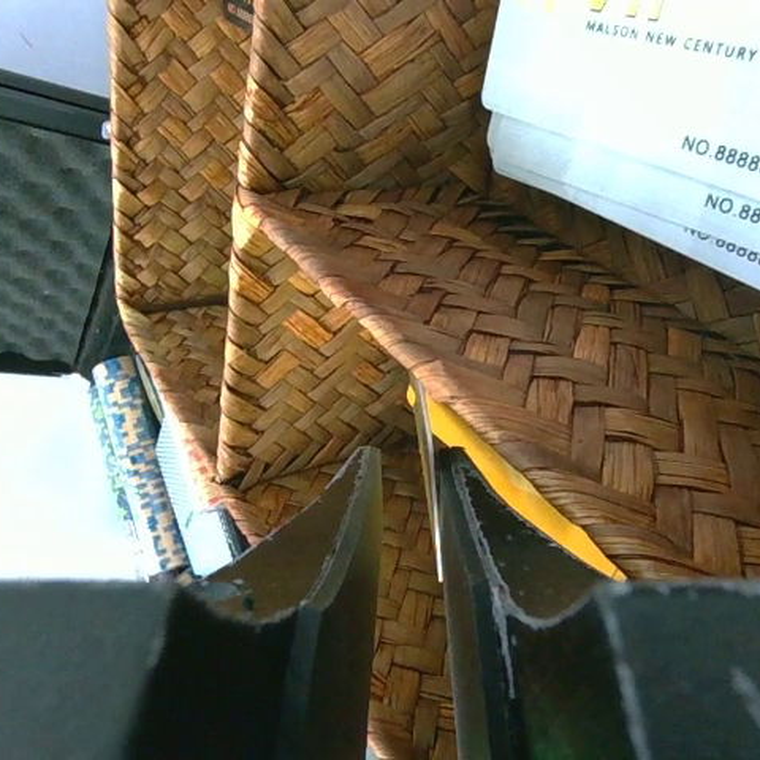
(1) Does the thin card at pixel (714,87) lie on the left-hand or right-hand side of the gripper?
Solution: Right
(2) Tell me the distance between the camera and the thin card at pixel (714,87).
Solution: 12.1 centimetres
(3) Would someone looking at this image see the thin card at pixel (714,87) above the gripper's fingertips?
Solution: Yes
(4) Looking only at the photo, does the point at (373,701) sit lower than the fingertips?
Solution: Yes
